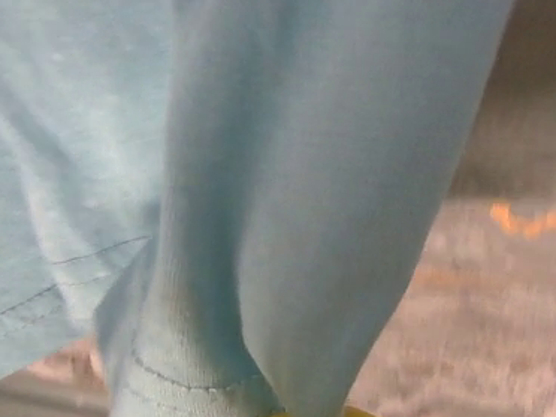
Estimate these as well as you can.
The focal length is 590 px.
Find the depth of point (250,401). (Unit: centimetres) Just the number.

12.1

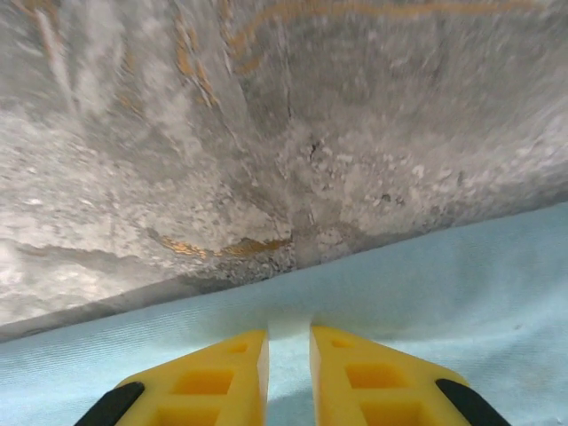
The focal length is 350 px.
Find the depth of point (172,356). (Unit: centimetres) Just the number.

10.3

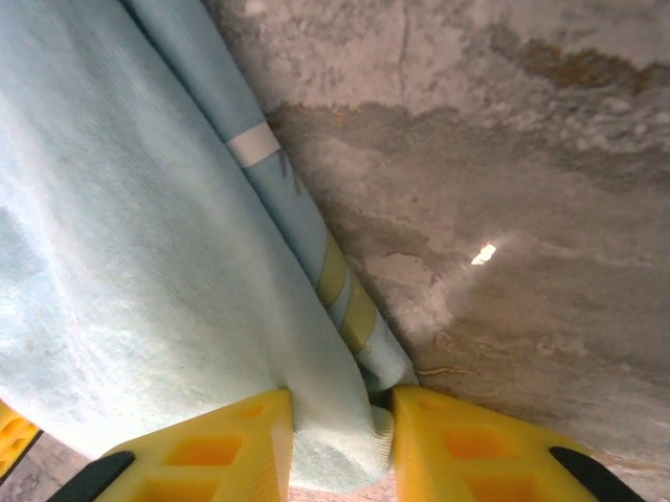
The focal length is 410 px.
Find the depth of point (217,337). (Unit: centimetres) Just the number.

8.8

